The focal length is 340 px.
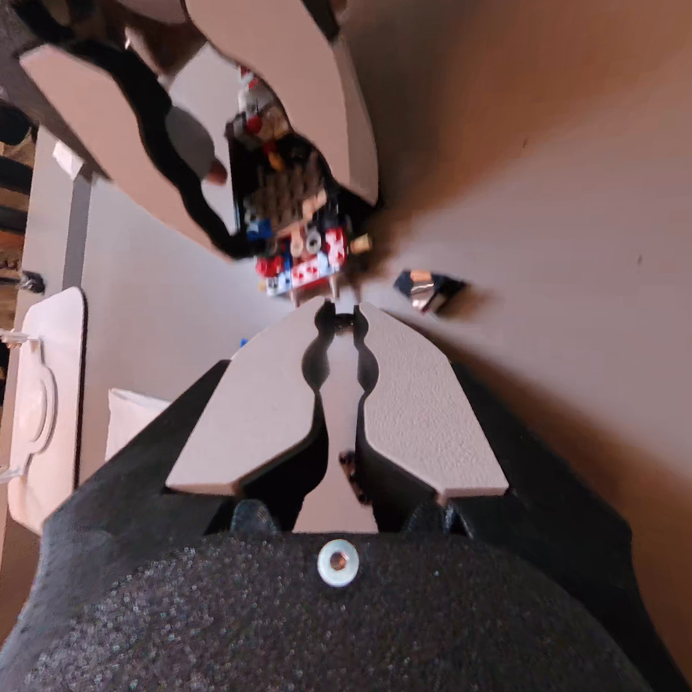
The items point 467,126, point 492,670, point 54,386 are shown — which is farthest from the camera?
point 54,386

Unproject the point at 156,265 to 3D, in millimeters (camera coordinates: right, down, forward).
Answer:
(-141, -61, 246)

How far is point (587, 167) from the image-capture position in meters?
0.106

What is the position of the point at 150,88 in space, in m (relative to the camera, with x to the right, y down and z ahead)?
(-0.068, -0.091, 0.113)

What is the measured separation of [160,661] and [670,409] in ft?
0.411

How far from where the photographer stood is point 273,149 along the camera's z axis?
0.165 meters

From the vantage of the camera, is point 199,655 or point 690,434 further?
point 690,434

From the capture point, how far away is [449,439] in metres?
0.074

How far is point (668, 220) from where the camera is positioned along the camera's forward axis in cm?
9.6

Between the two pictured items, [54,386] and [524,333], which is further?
[54,386]

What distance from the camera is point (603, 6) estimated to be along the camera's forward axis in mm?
105

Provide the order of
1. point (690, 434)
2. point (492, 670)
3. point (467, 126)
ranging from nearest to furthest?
point (492, 670) → point (690, 434) → point (467, 126)

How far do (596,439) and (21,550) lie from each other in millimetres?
511

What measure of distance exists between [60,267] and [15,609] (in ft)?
1.145

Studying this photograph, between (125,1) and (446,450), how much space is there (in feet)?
0.535

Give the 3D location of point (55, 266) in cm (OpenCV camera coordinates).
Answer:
(-31.3, -8.8, 35.8)

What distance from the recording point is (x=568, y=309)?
0.108 metres

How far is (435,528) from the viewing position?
0.058m

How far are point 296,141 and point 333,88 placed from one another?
69 millimetres

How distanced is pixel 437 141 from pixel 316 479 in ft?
0.441

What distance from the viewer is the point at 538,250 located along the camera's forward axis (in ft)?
0.371

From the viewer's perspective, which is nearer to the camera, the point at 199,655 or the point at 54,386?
the point at 199,655

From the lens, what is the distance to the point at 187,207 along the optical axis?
0.134 metres
